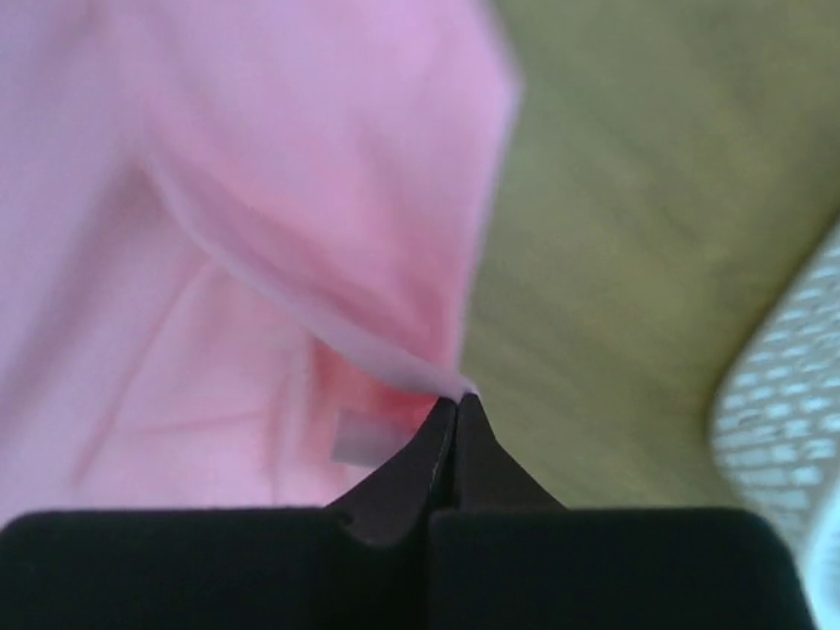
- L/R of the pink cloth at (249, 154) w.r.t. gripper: Left.
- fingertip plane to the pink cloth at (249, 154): 2.8 in.
